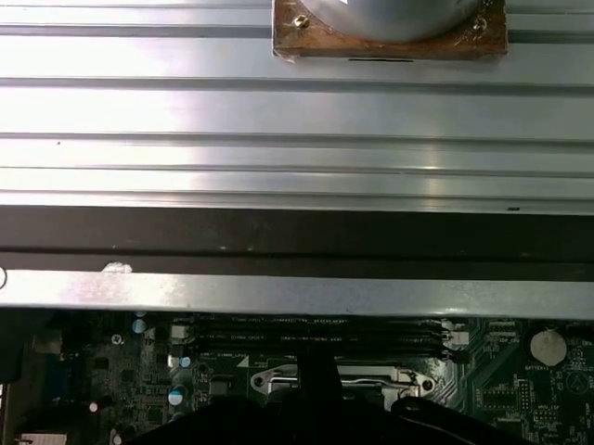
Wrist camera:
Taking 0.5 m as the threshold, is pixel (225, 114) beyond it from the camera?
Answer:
no
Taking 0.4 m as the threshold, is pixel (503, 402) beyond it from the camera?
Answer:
no
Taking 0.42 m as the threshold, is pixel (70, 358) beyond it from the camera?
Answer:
no
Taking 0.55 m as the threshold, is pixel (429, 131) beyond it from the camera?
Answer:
no
